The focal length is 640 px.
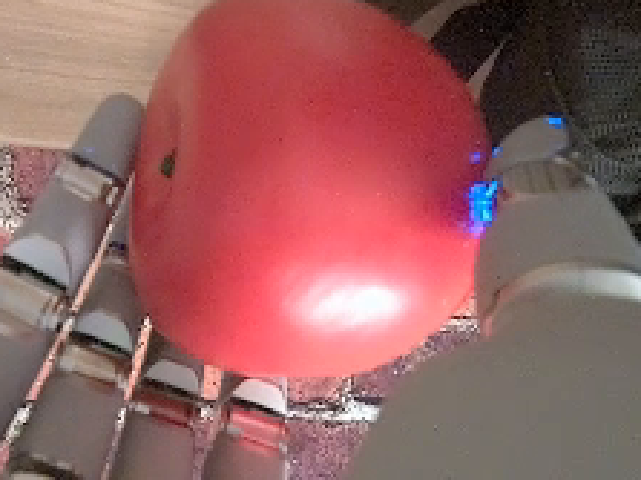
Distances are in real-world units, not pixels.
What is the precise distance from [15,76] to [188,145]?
304 millimetres

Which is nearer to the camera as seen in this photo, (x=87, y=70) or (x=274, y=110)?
(x=274, y=110)

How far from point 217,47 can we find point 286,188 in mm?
30

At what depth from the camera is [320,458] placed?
0.51 metres

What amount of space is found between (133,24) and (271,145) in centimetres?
24.9

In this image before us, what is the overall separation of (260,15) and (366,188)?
3.7 centimetres

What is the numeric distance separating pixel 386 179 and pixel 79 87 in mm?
321

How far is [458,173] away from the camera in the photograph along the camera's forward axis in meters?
0.12

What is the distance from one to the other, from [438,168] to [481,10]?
22.9cm

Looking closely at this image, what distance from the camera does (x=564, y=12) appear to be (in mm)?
221

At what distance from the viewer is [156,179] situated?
12.2cm

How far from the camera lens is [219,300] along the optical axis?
11.5 centimetres

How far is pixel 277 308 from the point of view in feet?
0.37

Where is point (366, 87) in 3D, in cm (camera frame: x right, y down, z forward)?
(0.6, -2.3, 11.6)

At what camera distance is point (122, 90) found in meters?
0.39

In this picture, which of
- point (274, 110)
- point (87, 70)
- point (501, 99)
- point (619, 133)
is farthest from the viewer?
point (87, 70)

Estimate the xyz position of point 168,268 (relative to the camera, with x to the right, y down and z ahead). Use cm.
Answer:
(-2.9, 0.5, 11.8)

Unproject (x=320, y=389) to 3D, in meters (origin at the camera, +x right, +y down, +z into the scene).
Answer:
(-0.002, 0.115, 0.524)

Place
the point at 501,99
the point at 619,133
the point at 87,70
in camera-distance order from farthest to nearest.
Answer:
the point at 87,70 > the point at 501,99 > the point at 619,133

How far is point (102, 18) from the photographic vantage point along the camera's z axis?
32.2 cm

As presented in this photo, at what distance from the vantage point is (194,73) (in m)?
0.12

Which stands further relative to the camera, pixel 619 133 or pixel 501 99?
pixel 501 99
